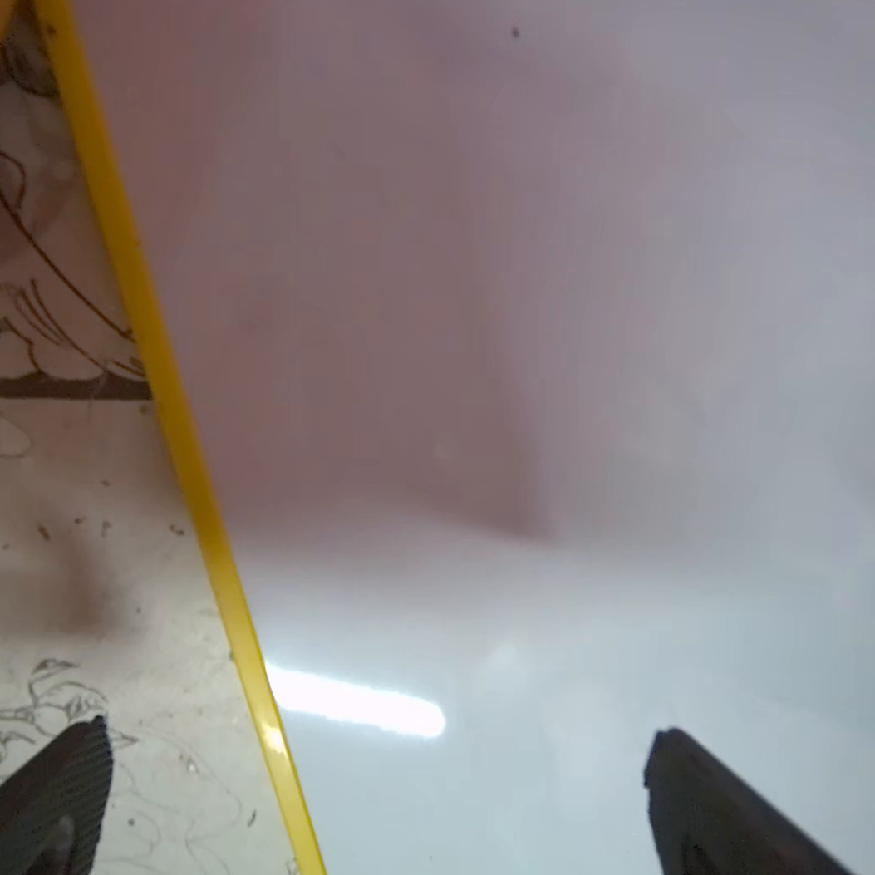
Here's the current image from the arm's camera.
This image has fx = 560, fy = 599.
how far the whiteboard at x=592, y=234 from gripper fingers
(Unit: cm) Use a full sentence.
The whiteboard at x=592, y=234 is located 10.3 centimetres from the end effector's fingertips.
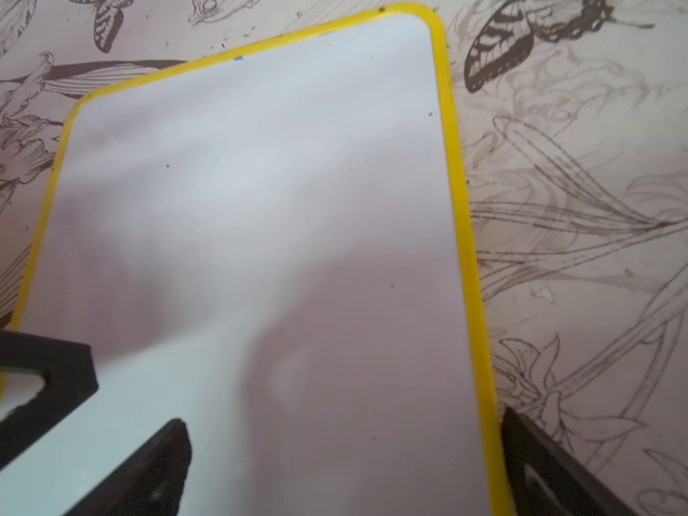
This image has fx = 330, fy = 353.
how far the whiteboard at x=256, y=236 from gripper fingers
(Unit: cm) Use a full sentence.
The whiteboard at x=256, y=236 is located 8.2 centimetres from the end effector's fingertips.
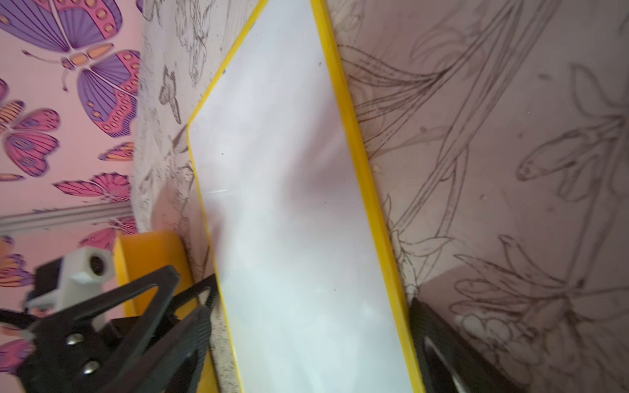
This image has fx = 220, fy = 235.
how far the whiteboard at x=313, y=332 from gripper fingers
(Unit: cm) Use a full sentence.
The whiteboard at x=313, y=332 is located 5.5 centimetres from the end effector's fingertips.
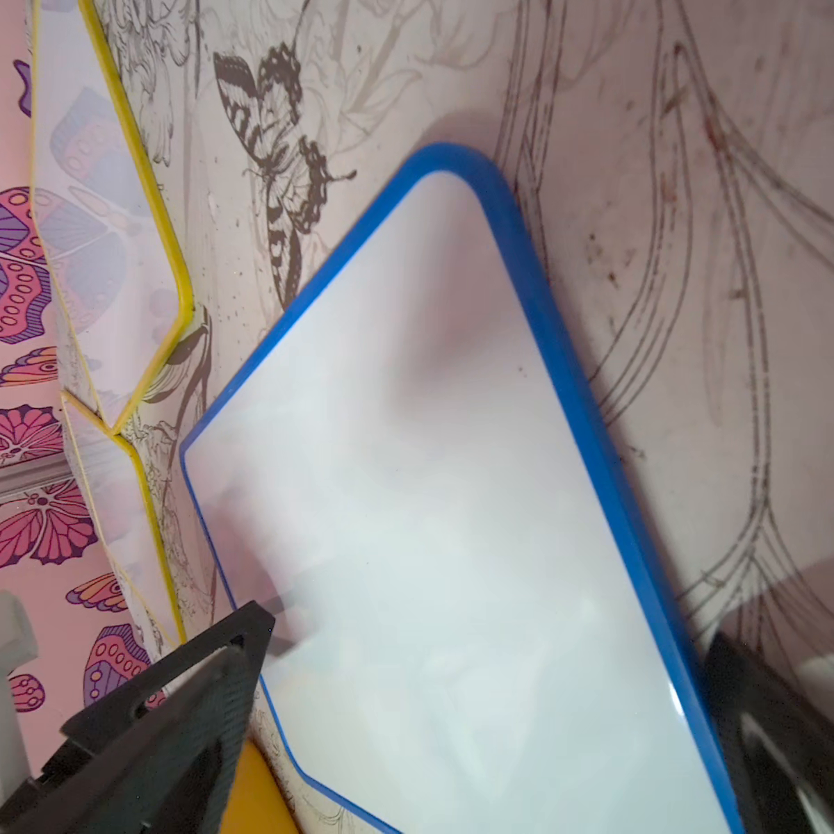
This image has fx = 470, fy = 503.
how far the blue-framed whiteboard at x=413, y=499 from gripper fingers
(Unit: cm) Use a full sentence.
The blue-framed whiteboard at x=413, y=499 is located 6.0 centimetres from the end effector's fingertips.
